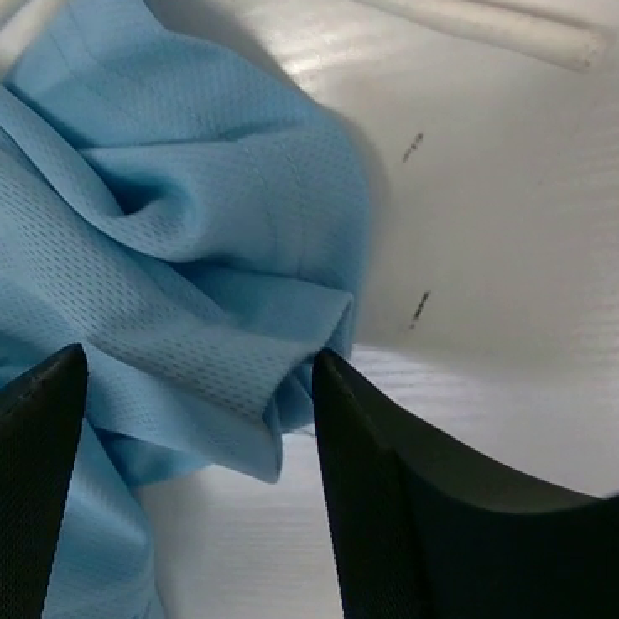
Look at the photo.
- Which direction, right or left, do you sweep the white drawstring at (574, 47) to get it closer to the gripper, as the camera sees it?
- left
- The smooth fabric at (143, 200) would vanish from the frame earliest under a pan in which direction, right or left?
- right
- Scanning this image left to right, as in English, would you reach the smooth fabric at (143, 200) after or before the centre?
- before
